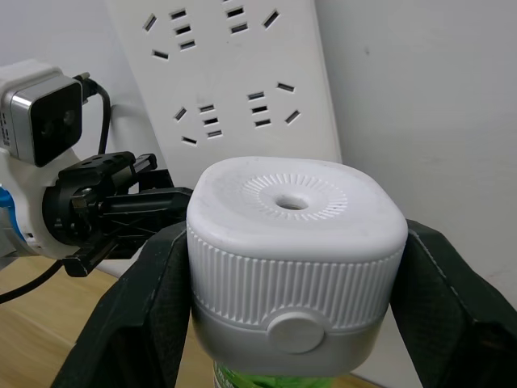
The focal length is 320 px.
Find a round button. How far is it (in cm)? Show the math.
Location: (295, 333)
Edges: (267, 333), (324, 333)
Span in the image = 324 - 267 = 57 px
True span: about 1.3 cm
Distance from the camera = focal length * true span / span in the image = 320 * 1.3 / 57 = 7.3 cm
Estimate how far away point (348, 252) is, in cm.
6.6
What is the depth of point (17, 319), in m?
0.407
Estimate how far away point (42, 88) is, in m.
0.146
